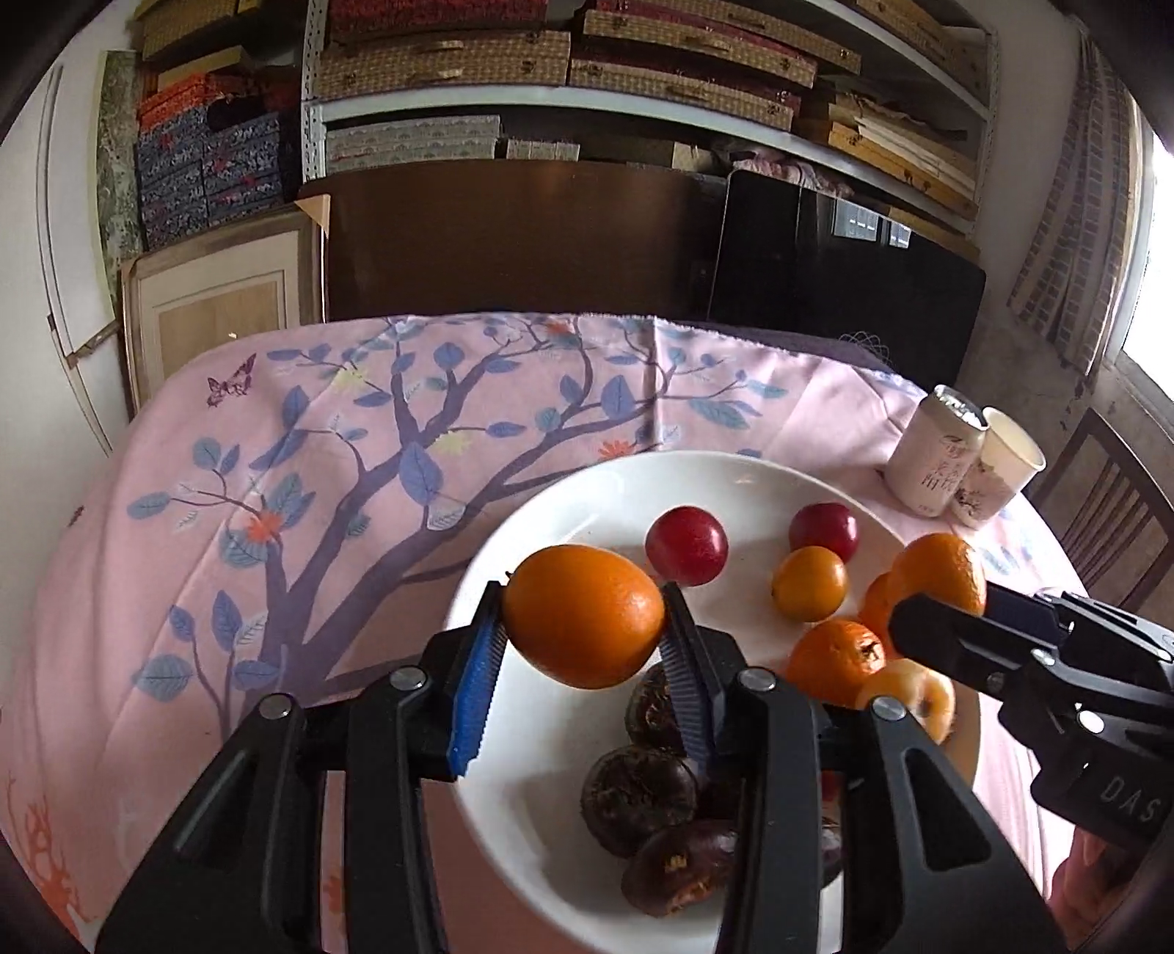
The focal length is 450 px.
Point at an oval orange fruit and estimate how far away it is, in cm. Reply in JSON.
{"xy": [580, 610], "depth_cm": 9.7}
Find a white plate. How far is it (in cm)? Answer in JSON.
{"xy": [548, 730], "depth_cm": 15.8}
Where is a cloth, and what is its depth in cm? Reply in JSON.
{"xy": [283, 528], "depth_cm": 22.0}
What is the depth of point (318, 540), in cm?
21.8
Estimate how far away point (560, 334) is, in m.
0.404
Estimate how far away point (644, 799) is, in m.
0.120
